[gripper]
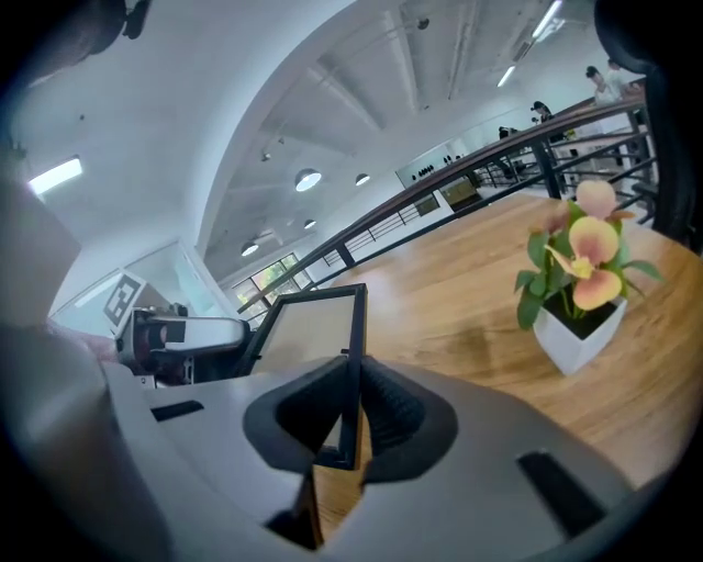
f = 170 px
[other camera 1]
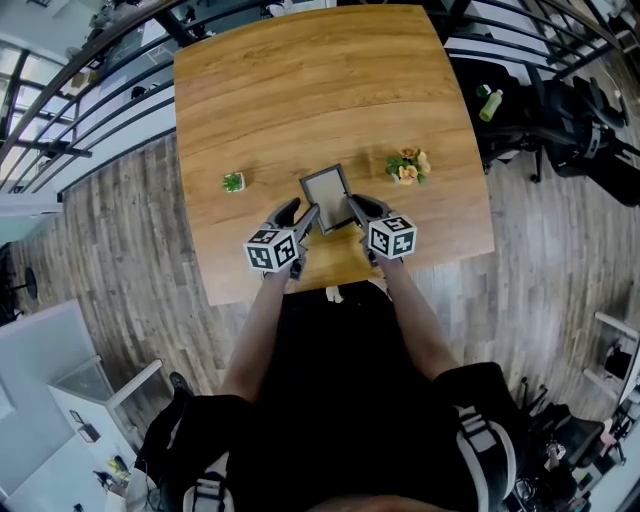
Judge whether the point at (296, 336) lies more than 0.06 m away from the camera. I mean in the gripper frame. yes
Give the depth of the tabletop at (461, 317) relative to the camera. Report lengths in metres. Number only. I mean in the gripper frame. 0.23
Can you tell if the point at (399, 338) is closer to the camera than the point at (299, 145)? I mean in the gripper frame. yes
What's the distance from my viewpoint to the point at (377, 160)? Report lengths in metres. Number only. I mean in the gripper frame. 4.71
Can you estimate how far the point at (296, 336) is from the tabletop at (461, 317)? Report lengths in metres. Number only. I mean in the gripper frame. 0.23
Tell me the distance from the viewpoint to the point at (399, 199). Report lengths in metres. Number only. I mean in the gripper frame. 0.80
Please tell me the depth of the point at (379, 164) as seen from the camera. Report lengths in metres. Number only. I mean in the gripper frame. 4.79
